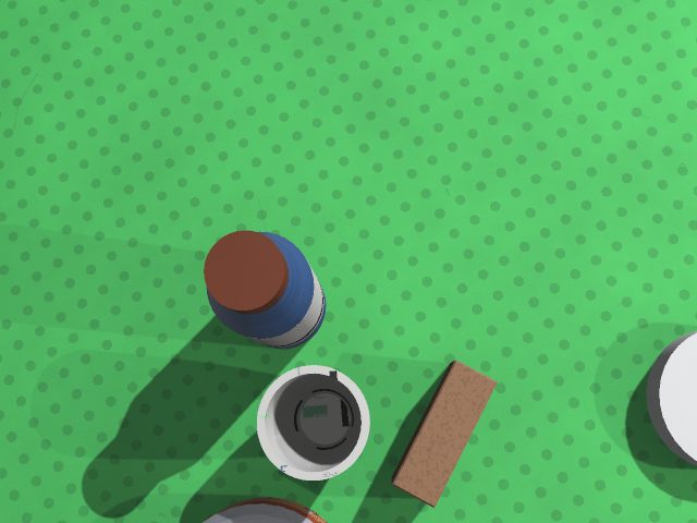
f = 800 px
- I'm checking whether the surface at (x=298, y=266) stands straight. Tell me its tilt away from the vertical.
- about 21 degrees
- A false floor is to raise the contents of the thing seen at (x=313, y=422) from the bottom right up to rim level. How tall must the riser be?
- about 64mm
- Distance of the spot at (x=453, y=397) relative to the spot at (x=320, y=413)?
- about 70mm
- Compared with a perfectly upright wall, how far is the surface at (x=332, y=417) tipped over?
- about 90 degrees
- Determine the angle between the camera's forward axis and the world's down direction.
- about 10 degrees
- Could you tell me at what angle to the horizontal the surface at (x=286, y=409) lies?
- about 80 degrees
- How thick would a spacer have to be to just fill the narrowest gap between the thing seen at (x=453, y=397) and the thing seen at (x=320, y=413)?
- about 20mm
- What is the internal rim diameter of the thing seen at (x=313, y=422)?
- about 40mm
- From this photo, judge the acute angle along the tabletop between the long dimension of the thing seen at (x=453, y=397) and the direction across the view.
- about 62 degrees
